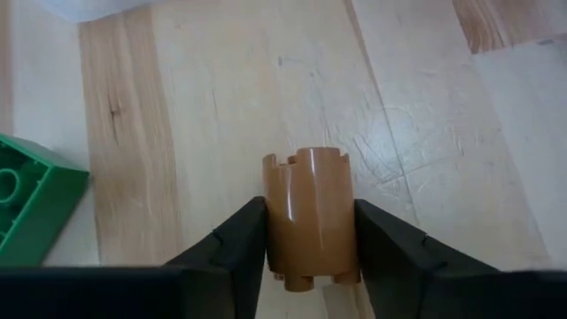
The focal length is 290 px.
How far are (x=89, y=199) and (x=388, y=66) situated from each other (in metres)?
0.146

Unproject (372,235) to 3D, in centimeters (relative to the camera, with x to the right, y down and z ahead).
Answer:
(2.6, 2.2, 8.4)

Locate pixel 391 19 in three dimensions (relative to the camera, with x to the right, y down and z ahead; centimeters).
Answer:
(4.9, -6.5, 13.1)

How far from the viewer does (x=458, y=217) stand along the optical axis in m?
0.115

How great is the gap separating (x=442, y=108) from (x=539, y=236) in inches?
2.42

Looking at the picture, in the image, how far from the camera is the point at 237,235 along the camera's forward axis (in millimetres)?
74

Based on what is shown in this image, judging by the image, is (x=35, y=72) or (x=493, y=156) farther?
(x=35, y=72)

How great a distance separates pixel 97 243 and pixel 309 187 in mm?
99

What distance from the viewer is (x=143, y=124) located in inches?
5.18

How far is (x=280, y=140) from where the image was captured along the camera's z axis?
0.411 ft

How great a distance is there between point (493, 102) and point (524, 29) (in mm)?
37

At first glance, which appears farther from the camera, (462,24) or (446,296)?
(462,24)

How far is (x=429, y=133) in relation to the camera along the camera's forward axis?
0.121 meters

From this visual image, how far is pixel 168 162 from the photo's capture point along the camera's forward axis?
0.128 metres

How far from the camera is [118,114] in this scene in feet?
0.437

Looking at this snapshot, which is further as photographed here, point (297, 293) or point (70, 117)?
point (70, 117)

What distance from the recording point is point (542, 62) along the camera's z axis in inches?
4.82

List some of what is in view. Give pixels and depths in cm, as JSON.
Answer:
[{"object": "orange-brown cylindrical plastic brick", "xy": [310, 213], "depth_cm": 8.9}, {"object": "dark green studded brick", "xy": [31, 199], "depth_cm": 10.4}]
